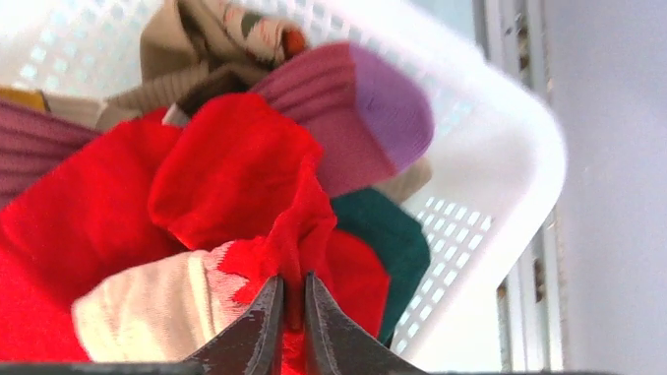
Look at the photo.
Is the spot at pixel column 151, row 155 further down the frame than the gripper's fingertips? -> No.
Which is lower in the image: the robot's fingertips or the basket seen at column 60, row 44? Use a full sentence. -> The robot's fingertips are lower in the image.
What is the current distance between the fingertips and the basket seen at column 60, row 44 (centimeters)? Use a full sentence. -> Measured at the fingertips, my distance to the basket is 18.7 cm.
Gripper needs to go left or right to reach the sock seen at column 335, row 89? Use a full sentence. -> From the hand's current position, the sock seen at column 335, row 89 is to the right.
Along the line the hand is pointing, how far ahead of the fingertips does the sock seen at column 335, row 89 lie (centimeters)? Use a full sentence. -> The sock seen at column 335, row 89 lies ahead of the gripper tips, along the gripper axis, by 11.1 cm.
